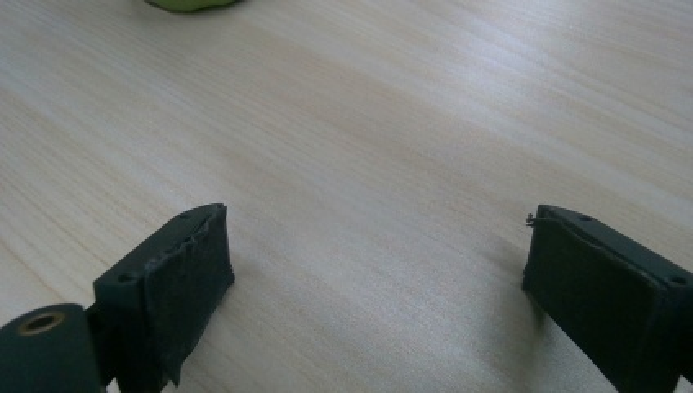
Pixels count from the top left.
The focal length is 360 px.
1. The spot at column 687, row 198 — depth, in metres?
It's about 0.116 metres away.
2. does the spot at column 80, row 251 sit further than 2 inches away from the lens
yep
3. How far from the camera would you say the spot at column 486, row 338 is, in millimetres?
95 millimetres, roughly.
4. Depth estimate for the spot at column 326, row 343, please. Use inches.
3.7 inches, roughly.
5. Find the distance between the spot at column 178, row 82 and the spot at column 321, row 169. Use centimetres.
6.9 centimetres
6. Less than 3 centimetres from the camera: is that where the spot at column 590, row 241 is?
nope
